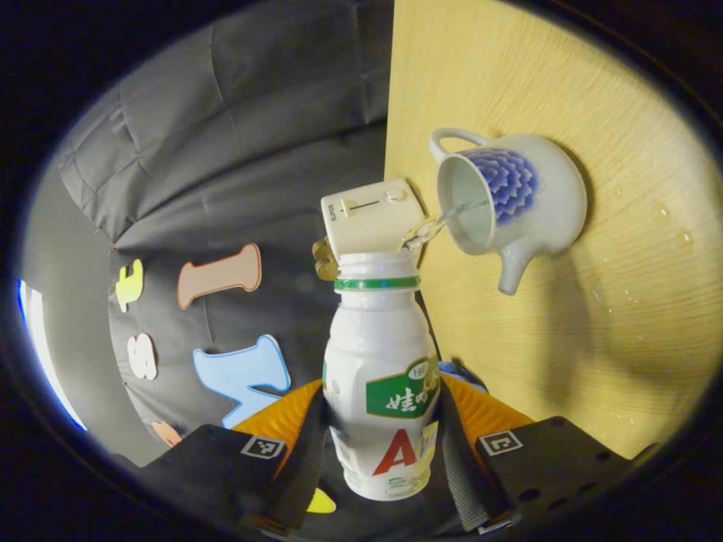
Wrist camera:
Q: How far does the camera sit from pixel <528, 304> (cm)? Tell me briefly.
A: Seen from the camera, pixel <528, 304> lies at a depth of 18.4 cm.
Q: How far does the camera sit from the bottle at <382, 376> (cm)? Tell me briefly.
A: Seen from the camera, the bottle at <382, 376> lies at a depth of 9.0 cm.
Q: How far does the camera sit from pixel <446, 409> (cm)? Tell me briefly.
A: Seen from the camera, pixel <446, 409> lies at a depth of 9.1 cm.
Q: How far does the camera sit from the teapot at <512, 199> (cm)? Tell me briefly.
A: Seen from the camera, the teapot at <512, 199> lies at a depth of 9.2 cm.
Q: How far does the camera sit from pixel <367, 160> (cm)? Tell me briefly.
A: Seen from the camera, pixel <367, 160> lies at a depth of 72.7 cm.
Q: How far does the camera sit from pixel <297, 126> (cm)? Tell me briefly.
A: Seen from the camera, pixel <297, 126> lies at a depth of 61.9 cm.
